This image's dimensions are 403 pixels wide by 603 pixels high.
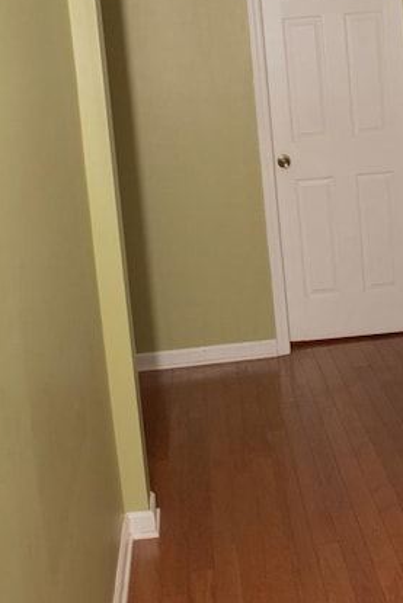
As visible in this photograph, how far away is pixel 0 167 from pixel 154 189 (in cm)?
268

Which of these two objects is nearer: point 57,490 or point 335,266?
point 57,490

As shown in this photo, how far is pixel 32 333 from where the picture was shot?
1605 millimetres

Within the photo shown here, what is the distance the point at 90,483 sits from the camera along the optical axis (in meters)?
2.19

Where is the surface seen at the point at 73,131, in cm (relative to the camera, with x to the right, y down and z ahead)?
(-35, -47, 233)

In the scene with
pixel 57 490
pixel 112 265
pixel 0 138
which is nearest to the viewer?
pixel 0 138

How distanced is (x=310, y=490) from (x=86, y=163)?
53.6 inches

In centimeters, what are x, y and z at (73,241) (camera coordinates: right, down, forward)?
(-32, -16, 220)

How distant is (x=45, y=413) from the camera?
169cm

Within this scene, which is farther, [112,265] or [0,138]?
[112,265]

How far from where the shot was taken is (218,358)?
432 centimetres

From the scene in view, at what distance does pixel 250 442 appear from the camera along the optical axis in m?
3.44

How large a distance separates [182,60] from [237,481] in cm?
195

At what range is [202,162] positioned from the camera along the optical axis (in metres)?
4.06

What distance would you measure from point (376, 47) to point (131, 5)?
46.7 inches

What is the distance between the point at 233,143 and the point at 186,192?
33 centimetres

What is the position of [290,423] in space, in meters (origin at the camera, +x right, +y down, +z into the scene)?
(0.37, 0.49, 3.55)

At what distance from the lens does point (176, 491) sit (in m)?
3.14

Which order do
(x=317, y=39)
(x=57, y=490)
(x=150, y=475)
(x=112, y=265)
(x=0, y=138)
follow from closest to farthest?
(x=0, y=138), (x=57, y=490), (x=112, y=265), (x=150, y=475), (x=317, y=39)

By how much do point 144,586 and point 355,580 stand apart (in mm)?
607

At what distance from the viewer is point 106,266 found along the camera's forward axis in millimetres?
2624

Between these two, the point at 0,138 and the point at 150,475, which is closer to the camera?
the point at 0,138

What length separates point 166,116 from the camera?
4004mm
